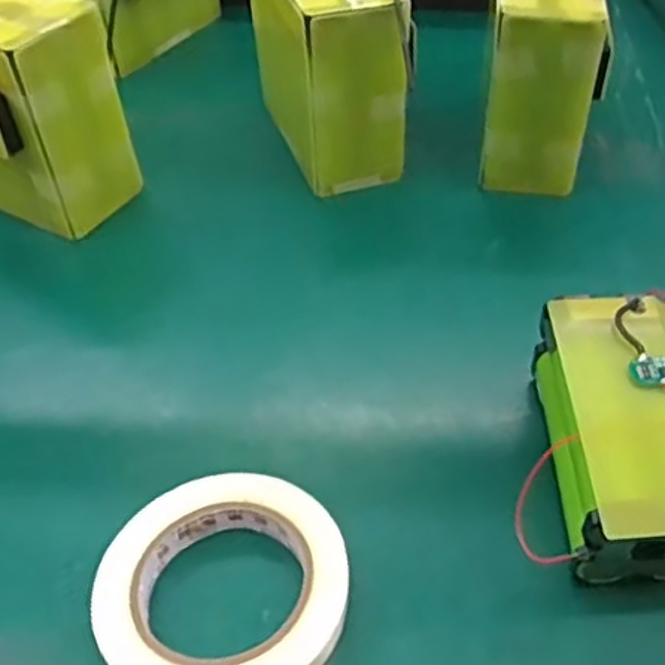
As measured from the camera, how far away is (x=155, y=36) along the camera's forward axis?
76.2 centimetres

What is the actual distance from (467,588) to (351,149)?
324 mm

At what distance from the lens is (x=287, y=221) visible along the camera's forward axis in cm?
61.1

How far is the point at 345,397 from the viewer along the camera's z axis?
512 mm

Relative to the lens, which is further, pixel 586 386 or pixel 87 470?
pixel 87 470

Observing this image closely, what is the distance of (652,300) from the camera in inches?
17.44

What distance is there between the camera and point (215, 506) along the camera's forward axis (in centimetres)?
44.1

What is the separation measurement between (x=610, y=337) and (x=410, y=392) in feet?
0.440

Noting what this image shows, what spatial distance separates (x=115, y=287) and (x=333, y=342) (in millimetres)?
154

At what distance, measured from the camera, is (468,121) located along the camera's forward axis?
678 millimetres

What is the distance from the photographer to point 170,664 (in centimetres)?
38.8

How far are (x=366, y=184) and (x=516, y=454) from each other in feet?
0.852

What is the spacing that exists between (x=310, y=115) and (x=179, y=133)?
0.160 m

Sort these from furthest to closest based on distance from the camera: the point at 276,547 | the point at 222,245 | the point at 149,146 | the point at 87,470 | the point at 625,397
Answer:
the point at 149,146 → the point at 222,245 → the point at 87,470 → the point at 276,547 → the point at 625,397

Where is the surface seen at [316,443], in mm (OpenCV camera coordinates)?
(-8, 64, 491)

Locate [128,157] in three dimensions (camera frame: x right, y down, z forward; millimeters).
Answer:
(-140, -123, 613)

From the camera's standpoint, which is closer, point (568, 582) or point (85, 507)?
point (568, 582)

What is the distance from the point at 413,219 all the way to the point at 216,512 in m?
0.276

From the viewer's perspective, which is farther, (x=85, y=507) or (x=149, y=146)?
(x=149, y=146)

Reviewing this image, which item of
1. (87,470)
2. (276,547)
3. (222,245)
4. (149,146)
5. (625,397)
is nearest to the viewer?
(625,397)

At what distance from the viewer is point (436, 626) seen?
419 mm

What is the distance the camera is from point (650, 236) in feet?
1.958

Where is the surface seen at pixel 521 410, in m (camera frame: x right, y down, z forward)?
(0.112, 0.047, 0.490)
